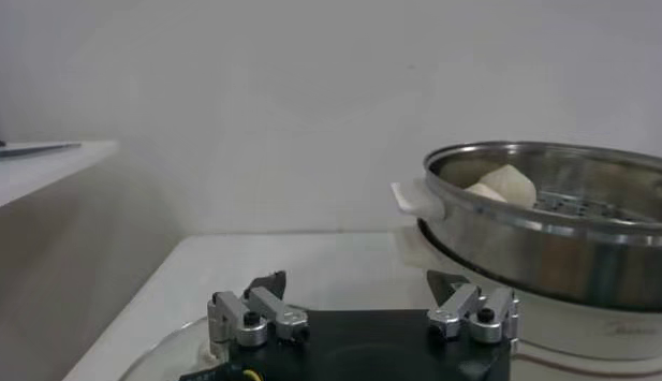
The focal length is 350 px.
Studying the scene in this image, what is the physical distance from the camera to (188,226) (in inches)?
28.68

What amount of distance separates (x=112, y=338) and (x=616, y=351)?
1.839ft

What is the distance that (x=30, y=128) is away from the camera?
664 millimetres

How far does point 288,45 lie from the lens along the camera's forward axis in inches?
24.35

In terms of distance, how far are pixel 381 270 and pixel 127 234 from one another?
0.527m

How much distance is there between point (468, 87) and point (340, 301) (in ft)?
1.448

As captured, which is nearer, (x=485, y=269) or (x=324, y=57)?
(x=485, y=269)

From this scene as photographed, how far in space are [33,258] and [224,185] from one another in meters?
0.444

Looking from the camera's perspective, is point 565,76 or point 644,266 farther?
point 565,76

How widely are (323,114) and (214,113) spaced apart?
7.95 inches

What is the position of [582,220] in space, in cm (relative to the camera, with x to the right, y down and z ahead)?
(18.7, 2.2, 25.5)

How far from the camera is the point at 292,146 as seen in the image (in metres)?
0.675

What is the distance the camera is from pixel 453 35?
0.612 m

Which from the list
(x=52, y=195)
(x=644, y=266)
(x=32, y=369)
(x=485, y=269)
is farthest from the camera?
(x=32, y=369)

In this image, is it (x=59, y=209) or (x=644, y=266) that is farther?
(x=59, y=209)

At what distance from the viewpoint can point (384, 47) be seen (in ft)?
2.030

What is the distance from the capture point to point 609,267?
0.842 ft

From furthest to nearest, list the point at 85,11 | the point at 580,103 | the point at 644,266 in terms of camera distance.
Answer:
the point at 580,103 → the point at 85,11 → the point at 644,266

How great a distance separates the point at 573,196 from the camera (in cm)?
46.9

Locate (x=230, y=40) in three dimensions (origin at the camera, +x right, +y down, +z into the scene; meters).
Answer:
(-0.175, -0.260, 0.616)

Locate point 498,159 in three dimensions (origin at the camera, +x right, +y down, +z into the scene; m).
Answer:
(0.237, -0.044, 0.492)

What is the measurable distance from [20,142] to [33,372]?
1.846 ft

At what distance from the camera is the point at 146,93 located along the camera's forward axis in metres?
0.644
